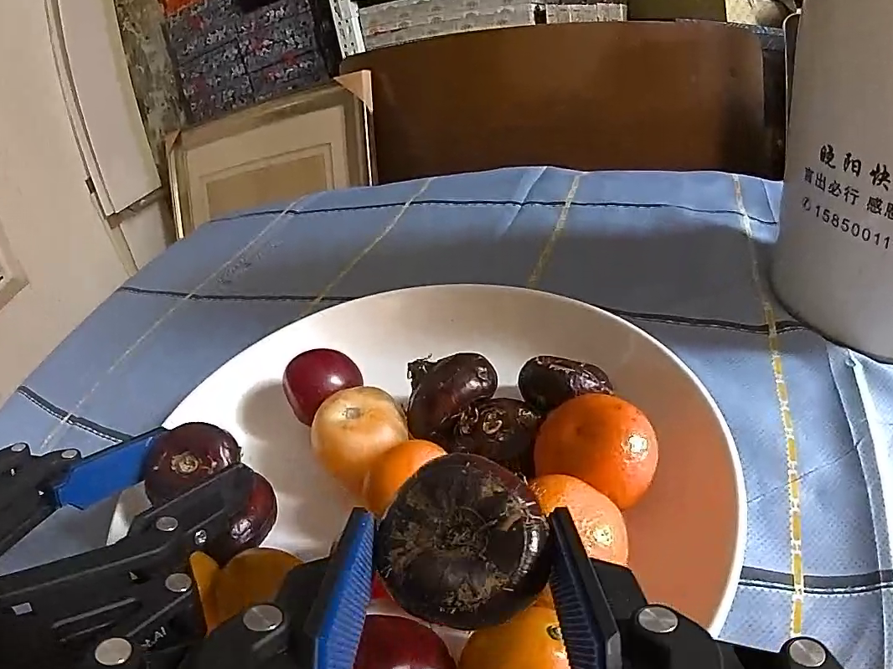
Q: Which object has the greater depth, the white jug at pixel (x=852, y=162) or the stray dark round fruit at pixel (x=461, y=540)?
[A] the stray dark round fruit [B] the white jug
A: B
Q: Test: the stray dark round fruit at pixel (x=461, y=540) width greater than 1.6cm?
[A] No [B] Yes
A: B
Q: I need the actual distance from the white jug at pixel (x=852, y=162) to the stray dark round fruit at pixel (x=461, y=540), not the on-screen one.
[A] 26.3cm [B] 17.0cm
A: A
